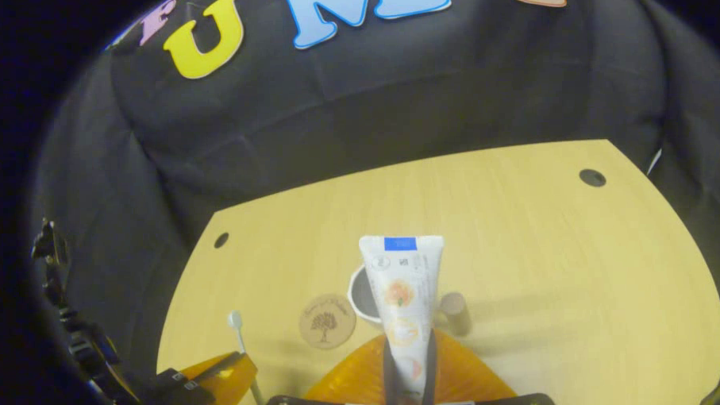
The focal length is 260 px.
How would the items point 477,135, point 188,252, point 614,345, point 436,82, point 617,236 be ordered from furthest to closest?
1. point 188,252
2. point 477,135
3. point 436,82
4. point 617,236
5. point 614,345

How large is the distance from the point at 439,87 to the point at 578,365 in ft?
1.830

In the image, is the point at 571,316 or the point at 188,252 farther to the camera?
the point at 188,252

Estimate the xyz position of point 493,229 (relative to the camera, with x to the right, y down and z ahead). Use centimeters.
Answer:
(18.8, 3.7, 33.5)

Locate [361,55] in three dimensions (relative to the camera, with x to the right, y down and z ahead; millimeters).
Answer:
(-12, -339, 449)

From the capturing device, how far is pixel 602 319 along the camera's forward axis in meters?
0.170

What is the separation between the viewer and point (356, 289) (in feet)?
0.764

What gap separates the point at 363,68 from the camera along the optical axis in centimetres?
47.0

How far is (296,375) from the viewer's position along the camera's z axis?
10.18 inches

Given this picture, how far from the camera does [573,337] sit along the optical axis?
174 millimetres

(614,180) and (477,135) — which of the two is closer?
(614,180)

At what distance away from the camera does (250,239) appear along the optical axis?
0.526 meters

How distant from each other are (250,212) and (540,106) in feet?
2.347

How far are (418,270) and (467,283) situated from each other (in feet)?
0.708

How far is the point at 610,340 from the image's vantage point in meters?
0.145

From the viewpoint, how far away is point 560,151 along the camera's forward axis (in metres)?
0.421

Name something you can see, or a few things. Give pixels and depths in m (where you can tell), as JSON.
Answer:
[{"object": "tube", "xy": [400, 298], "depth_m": 0.112}, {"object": "cup", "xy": [359, 298], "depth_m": 0.228}, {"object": "brush", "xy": [238, 326]}, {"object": "coaster", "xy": [327, 322], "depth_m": 0.310}]

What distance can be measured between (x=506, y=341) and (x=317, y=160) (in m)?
0.596
